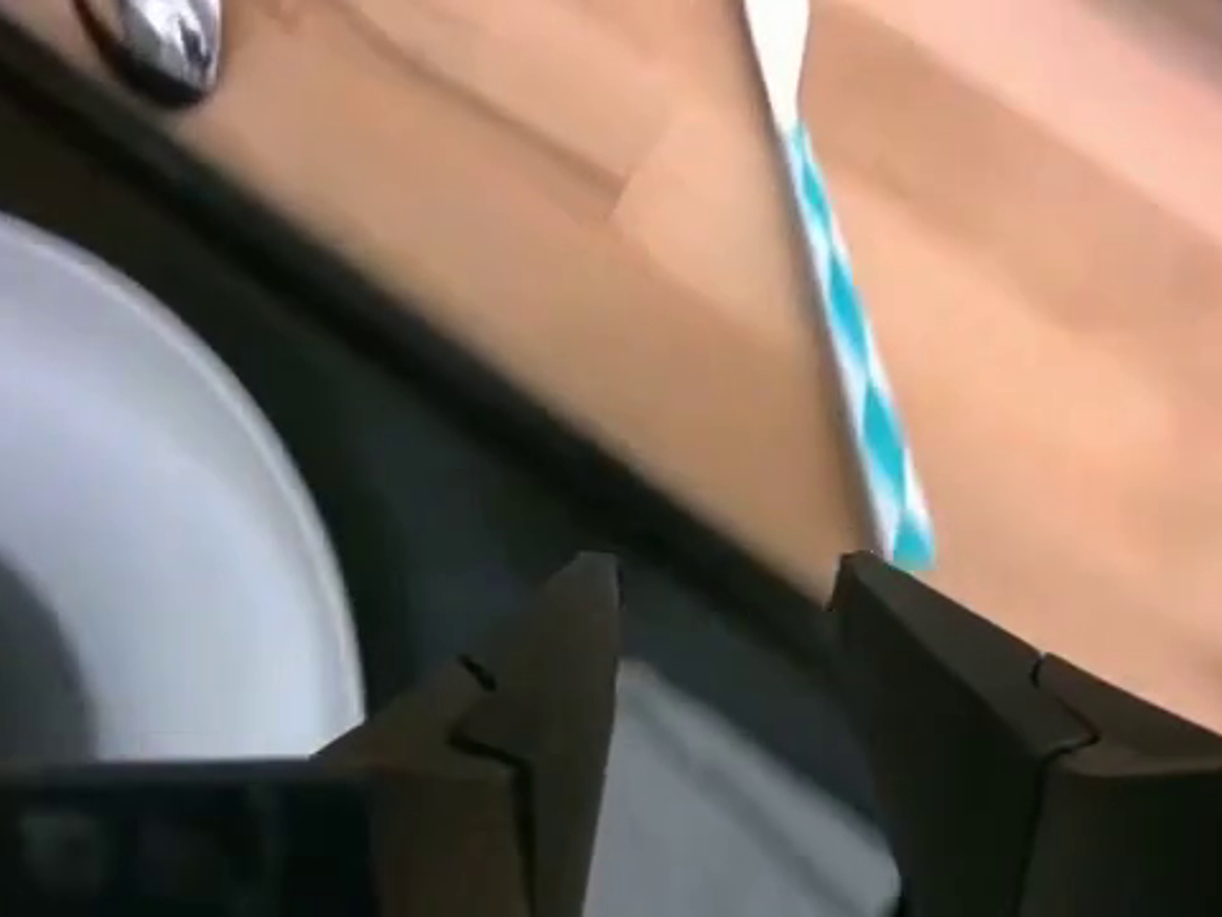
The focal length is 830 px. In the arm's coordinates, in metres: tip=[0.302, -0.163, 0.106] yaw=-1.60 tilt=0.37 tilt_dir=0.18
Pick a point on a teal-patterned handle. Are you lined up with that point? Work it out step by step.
Teal-patterned handle: at (864, 383)
Spot straight below the gripper: (740, 533)
Error right in the image: about 0.032 m
Error up in the image: about 0.038 m
Image right, in the arm's axes = (cos(yaw), sin(yaw)) = (cos(-1.60), sin(-1.60)) = (-0.029, -1.000)
Image up, in the arm's axes = (-sin(yaw), cos(yaw)) = (1.000, -0.029)
Move = error right * image right + error up * image up = 0.032 * (-0.029, -1.000) + 0.038 * (1.000, -0.029) = (0.037, -0.033) m
Goal = tip + move = (0.302, -0.163) + (0.037, -0.033) = (0.339, -0.196) m
Length of the move = sqrt(0.037^2 + (-0.033)^2) = 0.050 m
Lined up (within 0.02 m)? 0.050 >= 0.02, so no
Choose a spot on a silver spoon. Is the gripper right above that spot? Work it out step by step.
Silver spoon: at (156, 42)
Spot straight below the gripper: (740, 533)
Error right in the image: about -0.155 m
Error up in the image: about 0.129 m
Image right, in the arm's axes = (cos(yaw), sin(yaw)) = (cos(-1.60), sin(-1.60)) = (-0.029, -1.000)
Image up, in the arm's axes = (-sin(yaw), cos(yaw)) = (1.000, -0.029)
Move = error right * image right + error up * image up = -0.155 * (-0.029, -1.000) + 0.129 * (1.000, -0.029) = (0.133, 0.151) m
Goal = tip + move = (0.302, -0.163) + (0.133, 0.151) = (0.435, -0.012) m
Length of the move = sqrt(0.133^2 + 0.151^2) = 0.201 m
Lined up (within 0.02 m)? 0.201 >= 0.02, so no
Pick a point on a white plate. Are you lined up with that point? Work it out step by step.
White plate: at (62, 429)
Spot straight below the gripper: (740, 533)
Error right in the image: about -0.183 m
Error up in the image: about 0.026 m
Image right, in the arm's axes = (cos(yaw), sin(yaw)) = (cos(-1.60), sin(-1.60)) = (-0.029, -1.000)
Image up, in the arm's axes = (-sin(yaw), cos(yaw)) = (1.000, -0.029)
Move = error right * image right + error up * image up = -0.183 * (-0.029, -1.000) + 0.026 * (1.000, -0.029) = (0.031, 0.182) m
Goal = tip + move = (0.302, -0.163) + (0.031, 0.182) = (0.333, 0.019) m
Length of the move = sqrt(0.031^2 + 0.182^2) = 0.185 m
Lined up (within 0.02 m)? 0.185 >= 0.02, so no
